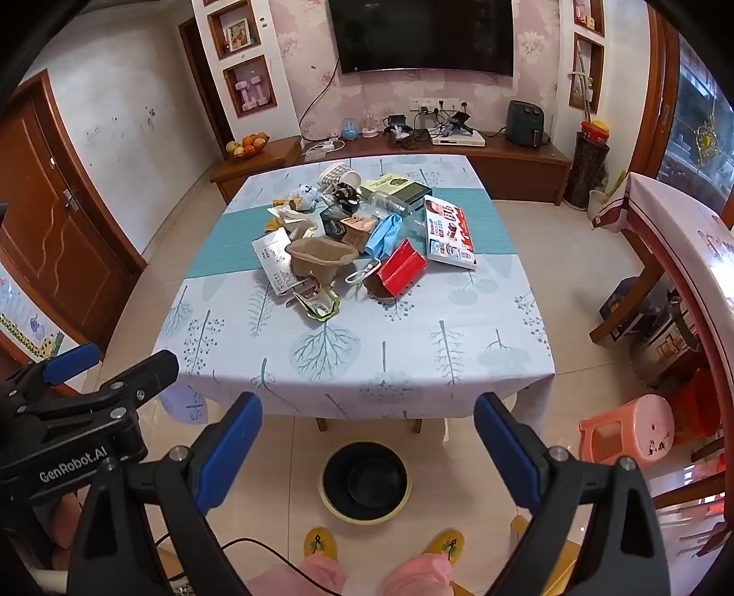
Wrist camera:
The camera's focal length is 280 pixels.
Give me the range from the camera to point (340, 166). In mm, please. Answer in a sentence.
I'd say 597 mm.
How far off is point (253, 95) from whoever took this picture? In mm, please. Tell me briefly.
Around 1269 mm.
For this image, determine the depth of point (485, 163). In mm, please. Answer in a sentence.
The depth is 1392 mm.
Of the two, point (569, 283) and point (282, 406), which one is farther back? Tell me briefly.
Farther: point (569, 283)
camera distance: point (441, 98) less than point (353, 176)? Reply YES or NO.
NO
